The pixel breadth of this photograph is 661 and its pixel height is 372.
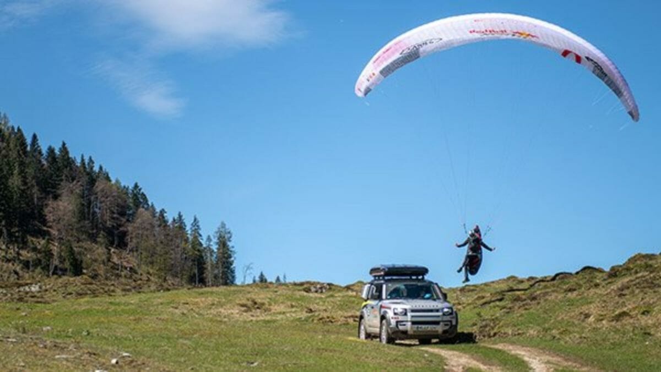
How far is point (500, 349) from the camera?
29.4 meters

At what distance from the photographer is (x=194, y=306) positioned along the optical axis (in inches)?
2329

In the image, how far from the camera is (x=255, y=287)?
75812mm

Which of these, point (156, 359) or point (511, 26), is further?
point (511, 26)

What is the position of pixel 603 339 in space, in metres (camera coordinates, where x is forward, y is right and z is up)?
(30.72, 10.05, -5.67)

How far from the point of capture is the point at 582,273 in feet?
171

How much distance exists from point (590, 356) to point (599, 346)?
9.32 feet

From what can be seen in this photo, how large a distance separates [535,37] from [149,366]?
22141 mm

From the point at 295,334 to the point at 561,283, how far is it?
2148cm

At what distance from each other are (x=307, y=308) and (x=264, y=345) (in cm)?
3091

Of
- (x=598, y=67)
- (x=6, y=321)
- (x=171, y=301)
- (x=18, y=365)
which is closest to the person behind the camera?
(x=18, y=365)

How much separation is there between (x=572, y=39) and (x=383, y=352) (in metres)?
15.7

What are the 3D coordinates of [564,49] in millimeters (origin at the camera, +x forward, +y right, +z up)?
(34812, 9761, 5691)

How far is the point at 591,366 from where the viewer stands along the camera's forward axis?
2523 cm

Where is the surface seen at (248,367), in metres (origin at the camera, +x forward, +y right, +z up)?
(22.36, -2.21, -4.88)

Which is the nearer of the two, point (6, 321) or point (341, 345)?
point (341, 345)

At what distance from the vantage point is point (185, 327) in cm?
3616

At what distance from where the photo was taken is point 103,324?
38906mm

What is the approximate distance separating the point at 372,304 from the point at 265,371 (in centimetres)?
1313

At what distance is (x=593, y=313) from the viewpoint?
35781mm

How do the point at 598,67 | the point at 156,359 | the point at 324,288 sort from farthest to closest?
the point at 324,288 > the point at 598,67 > the point at 156,359

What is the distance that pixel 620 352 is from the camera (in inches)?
1107

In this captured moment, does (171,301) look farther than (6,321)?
Yes
